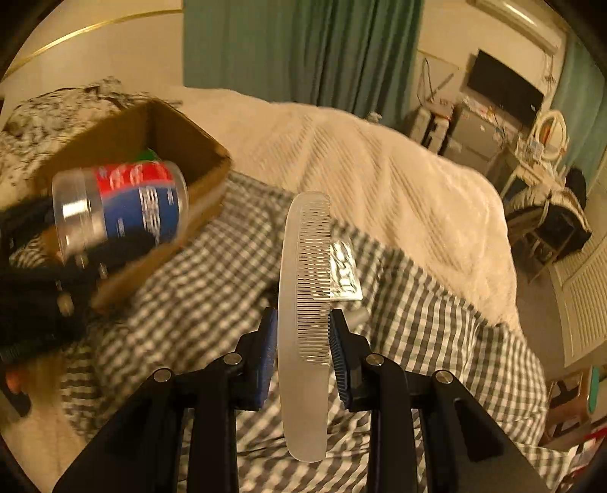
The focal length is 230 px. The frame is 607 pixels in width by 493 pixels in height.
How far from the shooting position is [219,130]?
52.2 centimetres

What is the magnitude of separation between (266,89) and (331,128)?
4.462 feet

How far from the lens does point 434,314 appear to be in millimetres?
272

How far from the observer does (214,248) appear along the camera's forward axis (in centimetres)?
33.6

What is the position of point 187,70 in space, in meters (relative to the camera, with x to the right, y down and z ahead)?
(-0.578, -0.921, 0.793)

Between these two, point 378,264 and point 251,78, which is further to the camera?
point 251,78

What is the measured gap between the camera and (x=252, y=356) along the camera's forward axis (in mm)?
80

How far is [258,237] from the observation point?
1.156 feet

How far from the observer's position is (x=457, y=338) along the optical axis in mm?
241

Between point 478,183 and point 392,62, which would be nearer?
point 478,183

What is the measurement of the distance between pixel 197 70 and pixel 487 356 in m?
1.50

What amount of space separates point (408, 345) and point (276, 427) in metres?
0.18

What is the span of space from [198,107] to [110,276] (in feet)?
2.21

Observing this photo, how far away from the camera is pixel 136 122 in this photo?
11.00 inches

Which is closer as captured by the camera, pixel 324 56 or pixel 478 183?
pixel 478 183

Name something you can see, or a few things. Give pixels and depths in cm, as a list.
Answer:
- frosted comb (304, 322): 11.4 cm
- foil blister pack (343, 273): 30.8 cm
- bed (379, 159): 44.9 cm
- checked cloth (436, 341): 24.1 cm

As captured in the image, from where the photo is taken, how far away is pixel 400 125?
1798 millimetres

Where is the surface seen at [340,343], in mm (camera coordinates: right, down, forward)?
(15, 37, 91)
